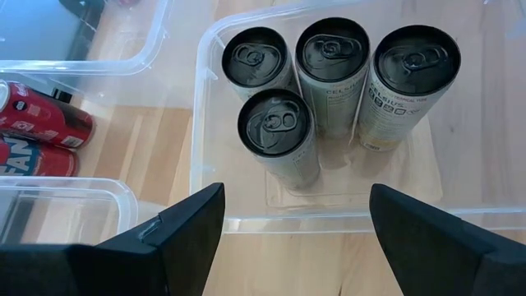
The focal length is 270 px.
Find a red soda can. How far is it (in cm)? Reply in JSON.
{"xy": [29, 159], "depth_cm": 35.1}
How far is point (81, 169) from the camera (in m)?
0.42
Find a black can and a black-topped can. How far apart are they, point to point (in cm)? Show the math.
Black can: pixel (256, 62), depth ≈ 21.5 cm
Black-topped can: pixel (276, 119), depth ≈ 19.5 cm
Gap across the image ≈ 5.1 cm
Depth gap = 21.5 - 19.5 = 2.0 cm
Distance = √(gap across the image² + depth gap²) = √(5.1² + 2.0²) = 5.5 cm
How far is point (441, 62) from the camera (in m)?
0.18
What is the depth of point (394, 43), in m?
0.19
